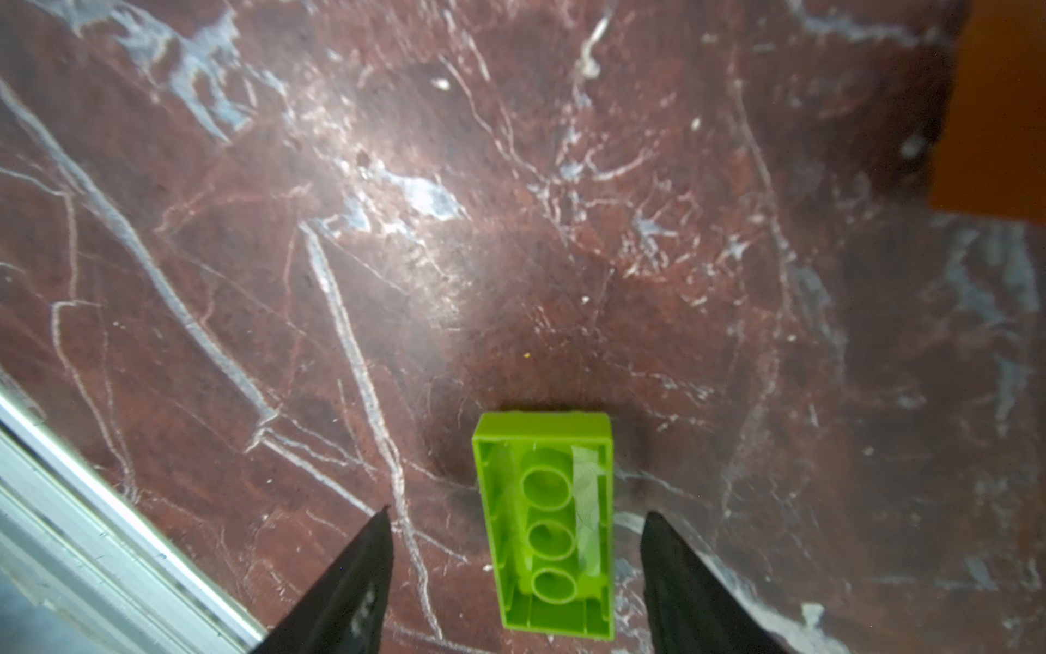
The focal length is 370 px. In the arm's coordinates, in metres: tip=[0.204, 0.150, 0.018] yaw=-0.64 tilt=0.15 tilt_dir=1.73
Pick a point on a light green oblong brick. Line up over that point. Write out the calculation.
Light green oblong brick: at (542, 526)
Going straight down, the gripper lands at: (518, 520)
Offset right in the picture ≈ 0.006 m
Offset up in the picture ≈ -0.002 m
Picture right, in the arm's axes = (cos(yaw), sin(yaw)) = (cos(-0.64), sin(-0.64)) = (0.802, -0.597)
Picture up, in the arm's axes = (-sin(yaw), cos(yaw)) = (0.597, 0.802)
Move = offset right * picture right + offset up * picture up = 0.006 * (0.802, -0.597) + (-0.002) * (0.597, 0.802) = (0.004, -0.005) m
New position = tip + move = (0.204, 0.150) + (0.004, -0.005) = (0.208, 0.145) m
Length of the move = sqrt(0.004^2 + (-0.005)^2) = 0.006 m
Already lined up (within 0.02 m)? 0.006 < 0.02, so yes
